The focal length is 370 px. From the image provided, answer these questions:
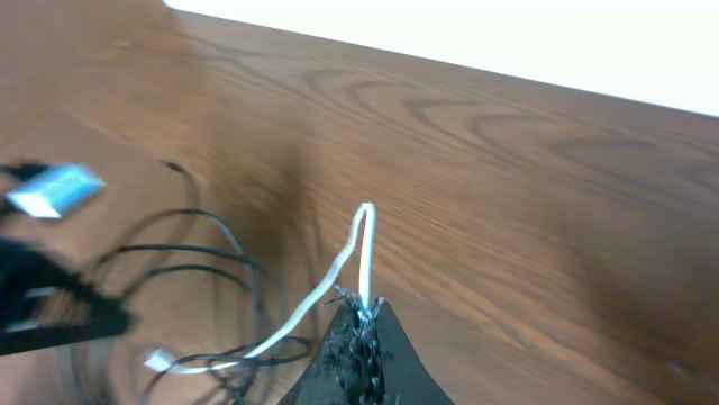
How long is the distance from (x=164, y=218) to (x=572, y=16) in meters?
0.576

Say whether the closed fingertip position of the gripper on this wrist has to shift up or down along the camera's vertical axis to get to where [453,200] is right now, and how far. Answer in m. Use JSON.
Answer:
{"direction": "up", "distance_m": 0.035}

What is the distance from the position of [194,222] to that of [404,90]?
1.179ft

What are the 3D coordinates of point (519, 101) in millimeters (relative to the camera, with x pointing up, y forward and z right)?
(133, 489, 220)

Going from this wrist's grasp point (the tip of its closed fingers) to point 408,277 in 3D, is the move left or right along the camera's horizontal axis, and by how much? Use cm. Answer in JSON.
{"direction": "right", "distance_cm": 5.8}

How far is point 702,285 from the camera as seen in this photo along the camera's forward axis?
0.334 metres

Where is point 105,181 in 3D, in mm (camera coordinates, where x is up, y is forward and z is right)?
(32, 594, -413)

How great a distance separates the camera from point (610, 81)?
16.78 inches

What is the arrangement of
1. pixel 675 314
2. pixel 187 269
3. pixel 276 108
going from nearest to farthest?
pixel 675 314, pixel 187 269, pixel 276 108

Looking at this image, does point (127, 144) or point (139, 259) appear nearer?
point (139, 259)

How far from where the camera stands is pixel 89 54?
0.783 meters

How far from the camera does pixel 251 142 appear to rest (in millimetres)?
566

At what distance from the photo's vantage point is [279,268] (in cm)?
44.2

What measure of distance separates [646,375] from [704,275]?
115 mm

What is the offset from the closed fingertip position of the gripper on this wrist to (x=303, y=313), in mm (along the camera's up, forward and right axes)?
(-90, 311, -58)

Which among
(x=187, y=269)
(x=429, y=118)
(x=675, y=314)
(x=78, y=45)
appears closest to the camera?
(x=675, y=314)

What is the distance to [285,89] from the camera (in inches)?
24.17

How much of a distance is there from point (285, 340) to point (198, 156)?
334mm

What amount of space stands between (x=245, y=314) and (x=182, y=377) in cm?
9.2

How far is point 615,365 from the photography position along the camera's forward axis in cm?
31.8

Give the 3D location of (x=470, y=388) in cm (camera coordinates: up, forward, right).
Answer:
(-17.3, 33.4, 10.5)

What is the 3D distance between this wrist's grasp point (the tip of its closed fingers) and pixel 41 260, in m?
0.244

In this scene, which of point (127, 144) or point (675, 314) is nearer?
point (675, 314)

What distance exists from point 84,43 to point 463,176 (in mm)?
834

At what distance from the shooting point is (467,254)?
39.9 cm

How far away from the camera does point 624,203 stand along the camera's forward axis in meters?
0.389

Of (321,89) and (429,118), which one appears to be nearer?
(429,118)
